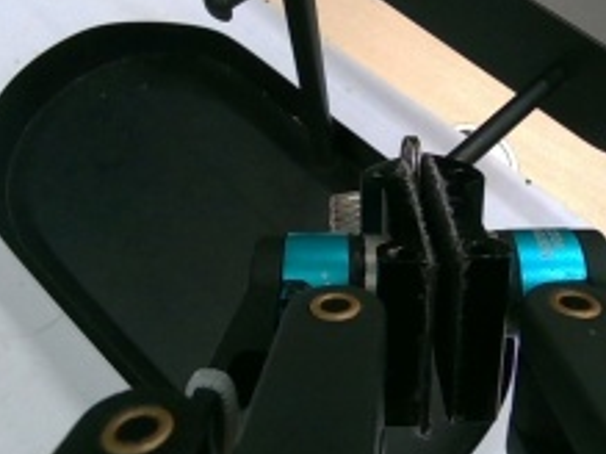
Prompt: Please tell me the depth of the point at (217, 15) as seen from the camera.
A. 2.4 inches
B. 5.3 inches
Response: B

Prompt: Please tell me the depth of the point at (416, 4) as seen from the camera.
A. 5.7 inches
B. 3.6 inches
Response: A

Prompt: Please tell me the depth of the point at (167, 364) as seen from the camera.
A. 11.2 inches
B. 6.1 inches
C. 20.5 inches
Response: A

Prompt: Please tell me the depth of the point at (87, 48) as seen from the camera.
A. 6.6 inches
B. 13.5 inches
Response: B

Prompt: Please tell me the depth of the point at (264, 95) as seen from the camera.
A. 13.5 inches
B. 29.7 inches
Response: A

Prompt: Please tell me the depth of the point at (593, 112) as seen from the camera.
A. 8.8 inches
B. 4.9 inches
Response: B

